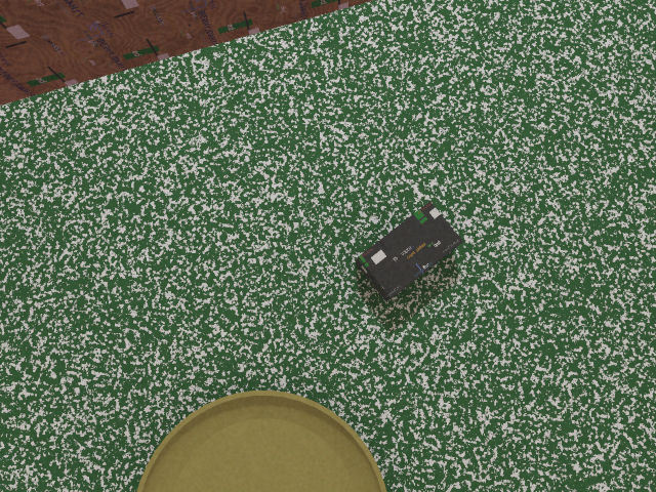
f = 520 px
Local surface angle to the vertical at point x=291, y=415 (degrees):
67
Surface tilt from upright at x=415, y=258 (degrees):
90
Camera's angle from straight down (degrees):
9
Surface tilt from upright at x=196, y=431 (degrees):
60
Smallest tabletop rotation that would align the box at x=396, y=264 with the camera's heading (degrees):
54
